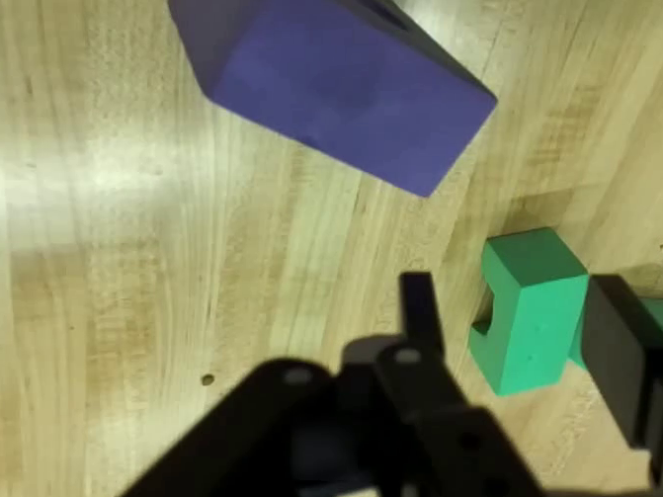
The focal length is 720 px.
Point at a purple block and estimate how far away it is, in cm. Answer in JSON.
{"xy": [316, 61], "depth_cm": 17.7}
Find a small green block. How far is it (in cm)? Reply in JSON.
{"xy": [531, 266], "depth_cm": 33.1}
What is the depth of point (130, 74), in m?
0.240
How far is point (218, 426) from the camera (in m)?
0.104
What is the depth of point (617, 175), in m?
0.352
